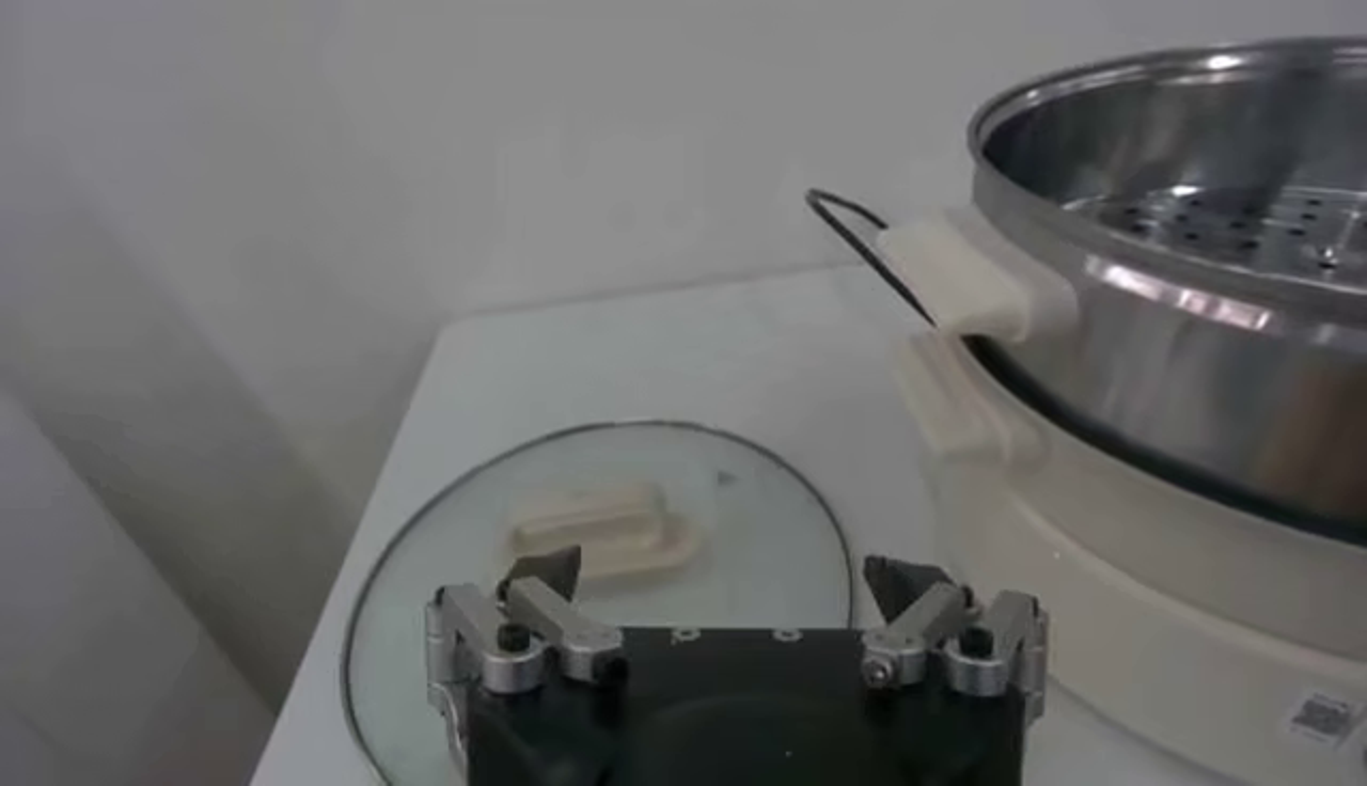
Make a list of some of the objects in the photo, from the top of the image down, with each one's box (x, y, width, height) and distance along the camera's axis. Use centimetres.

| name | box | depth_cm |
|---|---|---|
| stainless steel steamer pot | [968, 38, 399, 505] | 36.1 |
| white electric cooker | [880, 209, 487, 575] | 23.9 |
| glass pot lid | [342, 423, 512, 363] | 39.7 |

